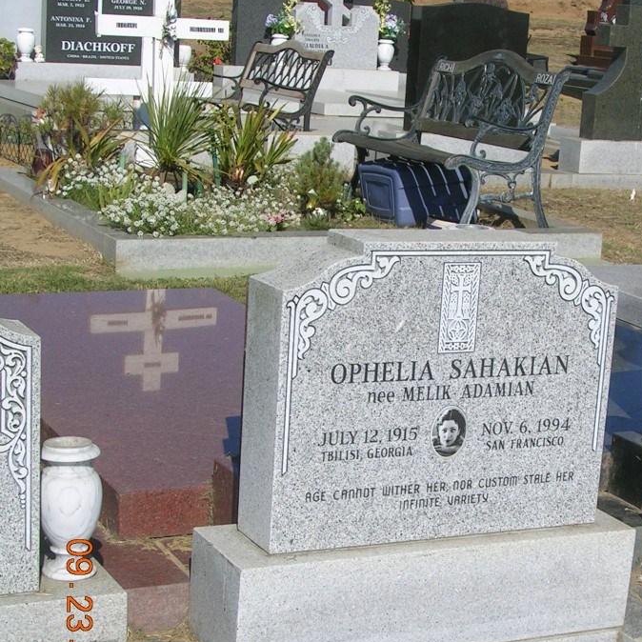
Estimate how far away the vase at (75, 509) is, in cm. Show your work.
Opposite edges: (71, 437), (71, 581)
Physical size ≈ 29.1 cm
Size in pixels = 581 - 437 = 144 px
Focal length ≈ 1670 px
Depth = focal length × physical size / size in pixels = 1670 × 29.1 / 144 = 337.5 cm
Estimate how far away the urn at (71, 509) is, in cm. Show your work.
Opposite edges: (71, 437), (71, 581)
Physical size ≈ 29.1 cm
Size in pixels = 581 - 437 = 144 px
Depth = focal length × physical size / size in pixels = 1670 × 29.1 / 144 = 337.5 cm
